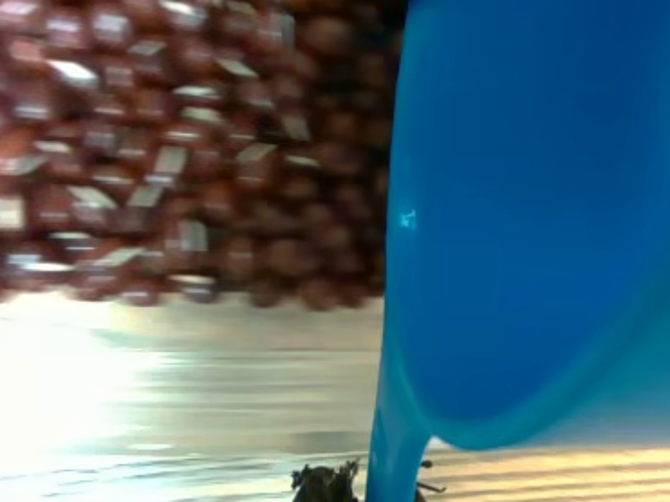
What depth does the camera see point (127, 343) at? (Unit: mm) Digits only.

144

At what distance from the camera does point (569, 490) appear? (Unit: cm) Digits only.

17

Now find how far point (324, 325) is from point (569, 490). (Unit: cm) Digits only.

10

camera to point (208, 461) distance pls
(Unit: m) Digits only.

0.16

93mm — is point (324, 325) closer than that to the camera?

nope

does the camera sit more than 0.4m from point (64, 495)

nope

